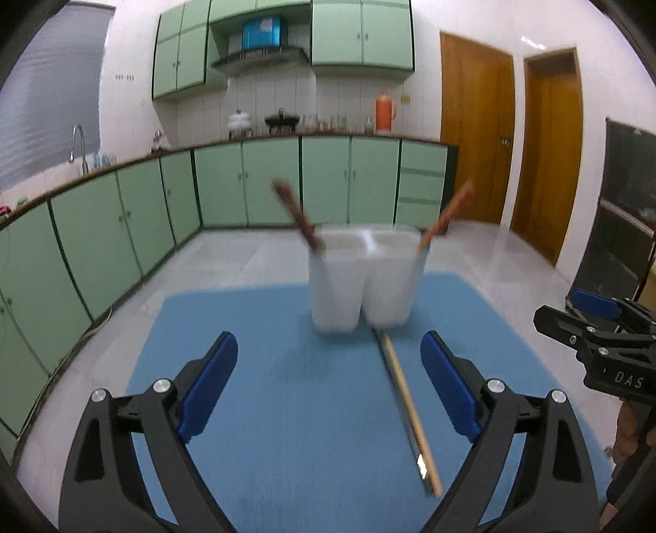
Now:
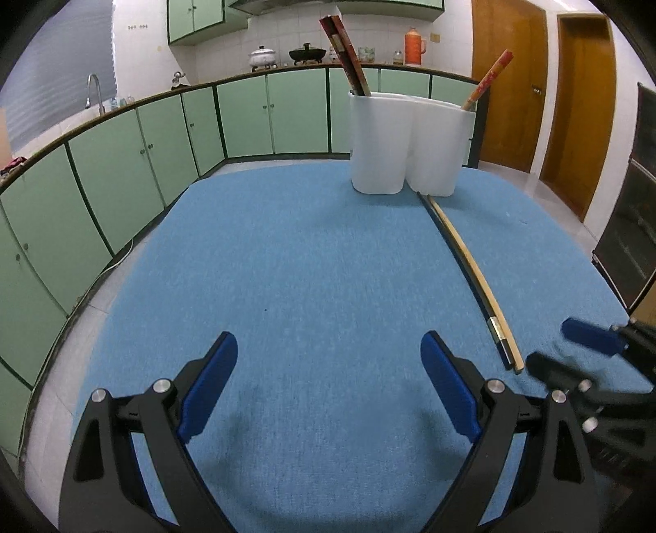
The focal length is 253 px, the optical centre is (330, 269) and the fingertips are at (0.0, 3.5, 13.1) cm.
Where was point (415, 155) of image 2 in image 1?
[370, 299]
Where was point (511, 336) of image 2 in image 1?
[433, 467]
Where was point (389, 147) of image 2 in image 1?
[344, 297]
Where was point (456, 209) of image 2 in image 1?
[409, 340]
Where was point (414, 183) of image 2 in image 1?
[370, 319]
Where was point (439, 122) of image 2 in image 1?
[391, 270]
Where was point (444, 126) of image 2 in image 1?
[396, 272]
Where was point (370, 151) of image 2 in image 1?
[327, 300]
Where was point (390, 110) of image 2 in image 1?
[344, 268]
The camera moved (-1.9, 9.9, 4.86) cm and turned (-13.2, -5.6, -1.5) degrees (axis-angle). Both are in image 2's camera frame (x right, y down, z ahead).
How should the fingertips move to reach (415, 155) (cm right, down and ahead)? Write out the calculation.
Match in image 1: (370, 299)
Lens distortion: too large to triangulate
Depth: about 26.4 cm
Right of the camera: about 10.1 cm
Down from the camera: about -13.4 cm
Offset = (right, down, depth) - fingertips = (10.1, -13.4, 26.4) - (0.0, 3.5, 13.1) = (10.1, -16.9, 13.3) cm
If I closed now, would that point be between the fingertips? no
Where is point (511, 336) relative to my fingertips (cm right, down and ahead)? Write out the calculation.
Match in image 1: (433, 467)
Lens distortion: too large to triangulate
Depth: about 13.8 cm
Right of the camera: about 12.6 cm
Down from the camera: about 4.6 cm
Offset = (right, down, depth) - fingertips = (12.6, 4.6, 13.8) - (0.0, 3.5, 13.1) = (12.6, 1.1, 0.7) cm
If I closed now, would that point be between the fingertips? no
